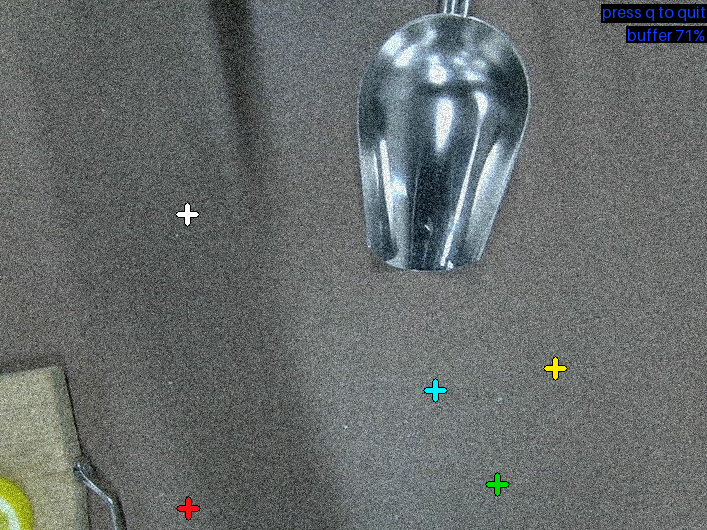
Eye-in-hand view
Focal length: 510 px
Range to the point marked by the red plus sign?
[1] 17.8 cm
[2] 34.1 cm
2
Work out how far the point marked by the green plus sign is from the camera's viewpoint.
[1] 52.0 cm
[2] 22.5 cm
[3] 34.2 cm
3
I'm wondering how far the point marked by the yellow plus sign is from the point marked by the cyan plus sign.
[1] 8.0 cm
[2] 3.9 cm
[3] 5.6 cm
1
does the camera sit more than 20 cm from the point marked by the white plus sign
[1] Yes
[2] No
1
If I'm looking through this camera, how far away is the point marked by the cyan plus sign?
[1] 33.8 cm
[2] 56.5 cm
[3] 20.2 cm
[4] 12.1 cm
1
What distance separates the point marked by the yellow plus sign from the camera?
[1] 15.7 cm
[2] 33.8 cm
2
